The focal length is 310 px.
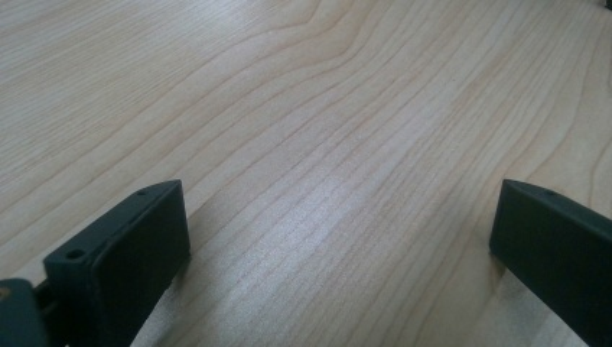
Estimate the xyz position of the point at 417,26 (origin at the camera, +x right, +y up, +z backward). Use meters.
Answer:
(0.050, 0.066, -0.139)

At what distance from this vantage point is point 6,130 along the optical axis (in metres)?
0.115

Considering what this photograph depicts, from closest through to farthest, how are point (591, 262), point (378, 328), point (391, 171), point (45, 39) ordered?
point (591, 262) → point (378, 328) → point (391, 171) → point (45, 39)

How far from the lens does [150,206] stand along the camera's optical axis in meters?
0.068

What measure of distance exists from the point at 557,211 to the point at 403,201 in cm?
4.3

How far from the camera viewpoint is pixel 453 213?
0.333 feet

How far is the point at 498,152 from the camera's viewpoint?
11.1 centimetres

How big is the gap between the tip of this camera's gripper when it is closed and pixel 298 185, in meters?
0.015

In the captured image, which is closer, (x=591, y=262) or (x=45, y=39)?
(x=591, y=262)

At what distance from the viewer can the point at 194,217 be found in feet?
0.329

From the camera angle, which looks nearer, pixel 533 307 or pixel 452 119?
pixel 533 307

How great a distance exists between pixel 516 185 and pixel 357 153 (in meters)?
0.049

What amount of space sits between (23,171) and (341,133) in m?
0.112

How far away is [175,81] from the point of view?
0.410 ft

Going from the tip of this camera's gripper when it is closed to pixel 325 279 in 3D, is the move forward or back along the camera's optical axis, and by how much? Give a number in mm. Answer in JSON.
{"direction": "back", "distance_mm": 21}

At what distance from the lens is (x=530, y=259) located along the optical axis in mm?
75

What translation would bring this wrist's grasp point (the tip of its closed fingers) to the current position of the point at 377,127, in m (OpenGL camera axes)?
(0.016, 0.024, -0.002)

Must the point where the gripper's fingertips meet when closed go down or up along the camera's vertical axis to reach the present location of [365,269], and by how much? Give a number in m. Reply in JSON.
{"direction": "down", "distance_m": 0.021}

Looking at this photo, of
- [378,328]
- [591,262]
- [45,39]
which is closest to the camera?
[591,262]

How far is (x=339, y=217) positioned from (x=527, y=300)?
59 millimetres

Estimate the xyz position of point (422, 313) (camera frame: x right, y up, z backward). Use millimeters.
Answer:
(33, -40, -89)

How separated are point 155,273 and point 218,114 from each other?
0.066 meters

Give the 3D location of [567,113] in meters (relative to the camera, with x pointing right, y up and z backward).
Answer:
(0.100, 0.023, -0.119)

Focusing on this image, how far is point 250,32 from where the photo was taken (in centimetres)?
13.7

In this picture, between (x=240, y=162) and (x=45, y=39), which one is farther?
(x=45, y=39)

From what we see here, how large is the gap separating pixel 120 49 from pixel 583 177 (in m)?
0.186

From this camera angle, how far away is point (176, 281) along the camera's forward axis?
0.301 ft
